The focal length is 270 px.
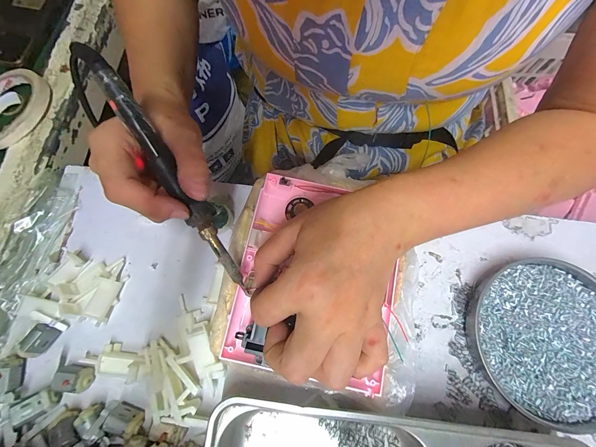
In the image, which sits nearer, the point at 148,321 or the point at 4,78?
the point at 148,321

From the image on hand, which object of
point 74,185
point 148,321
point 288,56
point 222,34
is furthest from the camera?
point 222,34

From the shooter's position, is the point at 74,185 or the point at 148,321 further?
the point at 74,185

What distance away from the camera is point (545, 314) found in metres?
0.24

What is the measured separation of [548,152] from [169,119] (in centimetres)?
27.9

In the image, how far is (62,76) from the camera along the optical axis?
316 millimetres

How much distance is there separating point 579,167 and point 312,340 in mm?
230

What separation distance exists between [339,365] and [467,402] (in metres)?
0.16

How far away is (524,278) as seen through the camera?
25.3cm

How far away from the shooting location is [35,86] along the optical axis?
0.958ft

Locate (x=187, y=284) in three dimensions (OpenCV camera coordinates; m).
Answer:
(-0.110, 0.061, 0.267)

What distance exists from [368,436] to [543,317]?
18.9cm

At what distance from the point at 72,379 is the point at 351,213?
10.79 inches

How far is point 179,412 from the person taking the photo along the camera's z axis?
22.2 centimetres

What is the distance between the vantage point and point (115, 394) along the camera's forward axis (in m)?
0.24

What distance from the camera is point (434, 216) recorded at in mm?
189

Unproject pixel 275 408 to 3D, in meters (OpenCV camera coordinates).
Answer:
(-0.017, 0.140, 0.204)

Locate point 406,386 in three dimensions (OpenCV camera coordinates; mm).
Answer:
(85, 127, 210)

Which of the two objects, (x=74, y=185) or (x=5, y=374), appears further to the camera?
(x=74, y=185)

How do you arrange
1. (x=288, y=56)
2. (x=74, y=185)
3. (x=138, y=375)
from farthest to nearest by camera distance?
(x=74, y=185)
(x=138, y=375)
(x=288, y=56)

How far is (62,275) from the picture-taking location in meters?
0.26

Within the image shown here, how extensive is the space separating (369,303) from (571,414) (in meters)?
0.21

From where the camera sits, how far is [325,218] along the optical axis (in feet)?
0.59
